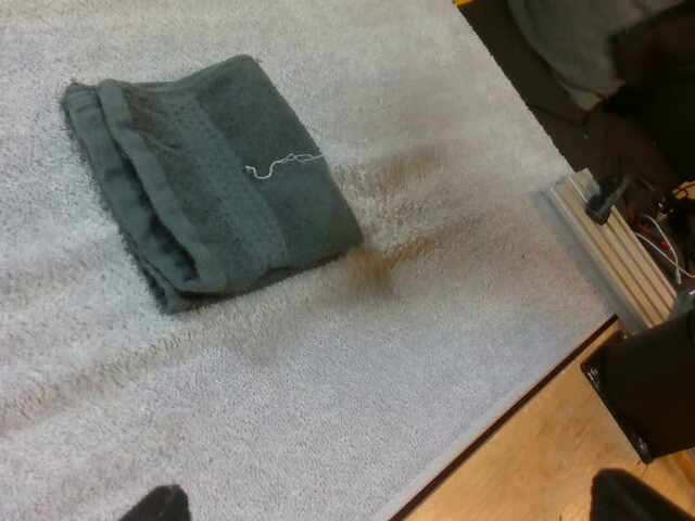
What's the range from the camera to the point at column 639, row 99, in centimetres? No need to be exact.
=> ~136 cm
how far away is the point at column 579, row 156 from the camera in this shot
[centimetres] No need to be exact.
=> ~106 cm
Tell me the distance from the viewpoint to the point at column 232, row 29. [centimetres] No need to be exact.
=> ~46 cm
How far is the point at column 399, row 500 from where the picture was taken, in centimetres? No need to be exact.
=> ~35 cm
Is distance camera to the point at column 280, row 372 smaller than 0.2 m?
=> no
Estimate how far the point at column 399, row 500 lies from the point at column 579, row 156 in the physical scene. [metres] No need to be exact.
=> ~0.84 m
